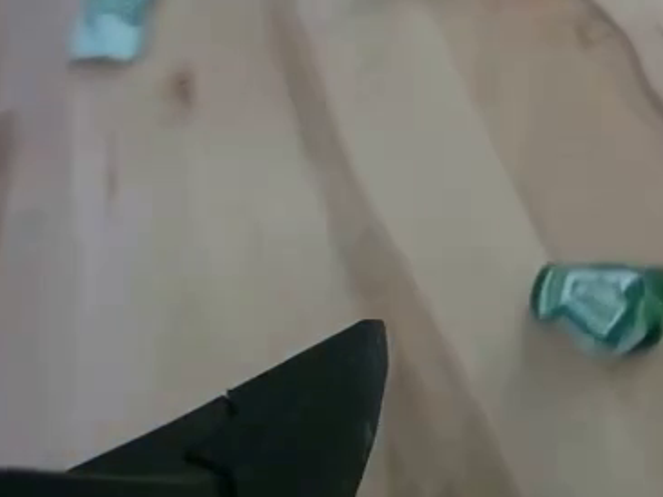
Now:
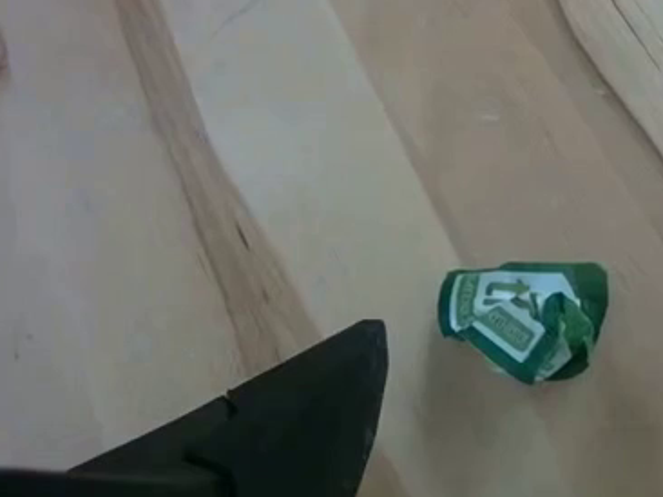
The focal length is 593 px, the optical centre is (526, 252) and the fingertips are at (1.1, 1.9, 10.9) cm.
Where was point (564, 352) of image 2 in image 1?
[642, 328]
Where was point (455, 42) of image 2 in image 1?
[551, 90]
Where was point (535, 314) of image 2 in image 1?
[619, 295]
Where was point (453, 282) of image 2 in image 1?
[545, 276]
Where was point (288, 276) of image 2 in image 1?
[408, 270]
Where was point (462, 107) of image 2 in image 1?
[555, 142]
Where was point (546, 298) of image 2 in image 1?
[628, 282]
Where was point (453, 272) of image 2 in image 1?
[546, 267]
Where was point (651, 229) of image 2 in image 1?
out of view
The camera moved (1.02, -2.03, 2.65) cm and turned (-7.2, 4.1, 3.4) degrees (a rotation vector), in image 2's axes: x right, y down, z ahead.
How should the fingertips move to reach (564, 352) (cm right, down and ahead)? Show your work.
Match in image 1: (642, 328)
Lens distortion: small
Corrected for the turn = (642, 328) rotated by (7.2, -4.1, -3.4) degrees = (600, 247)
Shift in y = 247 − 352 = -105 px
Pixels from centre = 247 − 252 = -5 px
Depth = (focal length × move down − pixels from centre × move ahead) / shift = (593 × (-2.03) − (-5) × 2.65) / (-105) = (-1203.79 − (-13.25)) / (-105) = -1190.54 / (-105) = 11.3 cm
Right of the camera = (x − centre x) × depth / focal length = (564 − 526) × 11.3 / 593 = 0.7 cm
Down from the camera = (y − centre y) × depth / focal length = (352 − 252) × 11.3 / 593 = 1.9 cm
From the fingertips = (right, down, depth) − fingertips = (0.7, 1.9, 11.3) − (1.1, 1.9, 10.9) = (-0.4, 0.0, 0.4) cm
If I closed now, would that point be between the fingertips? yes
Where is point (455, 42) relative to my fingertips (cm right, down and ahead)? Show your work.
Match in image 1: (551, 90)
Lens distortion: small
Corrected for the turn = (551, 90) rotated by (7.2, -4.1, -3.4) degrees = (496, 7)
Shift in x = 496 − 455 = 41 px
Pixels from centre = 496 − 526 = -30 px
Depth = (focal length × move right − pixels from centre × move ahead) / shift = (593 × 1.02 − (-30) × 2.65) / 41 = (604.86 − (-79.5)) / 41 = 684.36 / 41 = 16.7 cm
Right of the camera = (x − centre x) × depth / focal length = (455 − 526) × 16.7 / 593 = -2.0 cm
Down from the camera = (y − centre y) × depth / focal length = (42 − 252) × 16.7 / 593 = -5.9 cm
From the fingertips = (right, down, depth) − fingertips = (-2.0, -5.9, 16.7) − (1.1, 1.9, 10.9) = (-3.1, -7.8, 5.8) cm
If I closed now, would that point be between the fingertips? no
